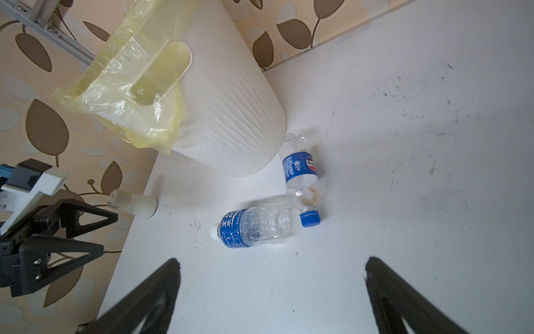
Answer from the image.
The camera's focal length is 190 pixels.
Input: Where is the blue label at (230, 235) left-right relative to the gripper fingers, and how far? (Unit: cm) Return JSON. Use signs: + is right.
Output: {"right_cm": -7.3}
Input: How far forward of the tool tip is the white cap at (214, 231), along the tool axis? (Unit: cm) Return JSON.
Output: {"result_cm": 23.9}
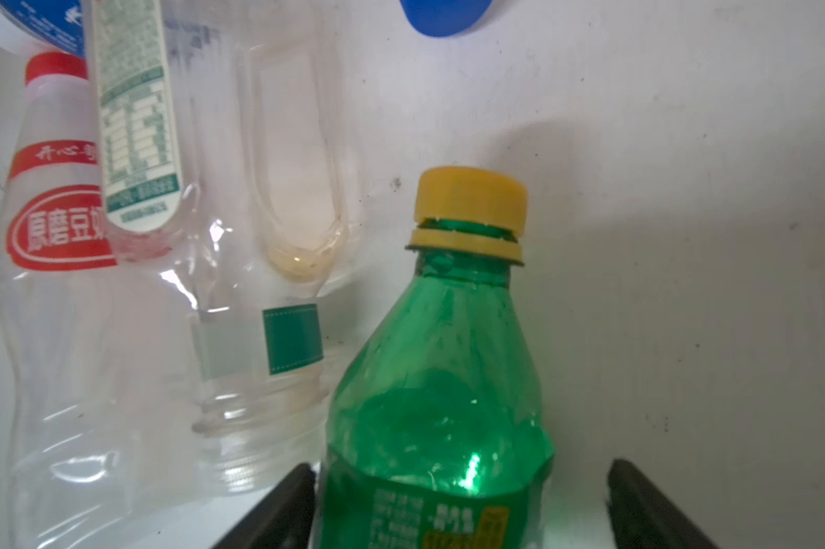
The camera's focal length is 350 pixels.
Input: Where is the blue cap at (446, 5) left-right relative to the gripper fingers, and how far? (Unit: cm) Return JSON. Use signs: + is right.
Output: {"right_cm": -0.5}
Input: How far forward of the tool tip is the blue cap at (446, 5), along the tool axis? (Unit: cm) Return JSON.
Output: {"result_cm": 7.0}
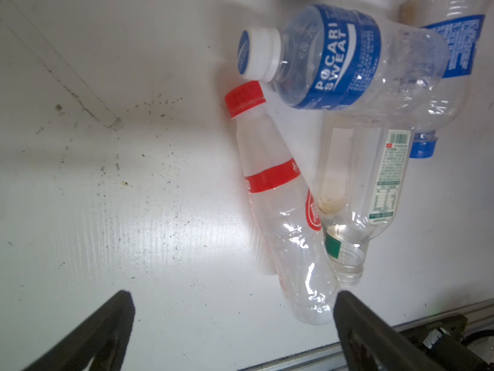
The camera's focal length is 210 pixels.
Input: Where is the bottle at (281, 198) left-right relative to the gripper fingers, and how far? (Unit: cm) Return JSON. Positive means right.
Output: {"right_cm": 3.6}
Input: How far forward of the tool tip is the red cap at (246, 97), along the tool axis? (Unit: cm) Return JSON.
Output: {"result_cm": 9.9}
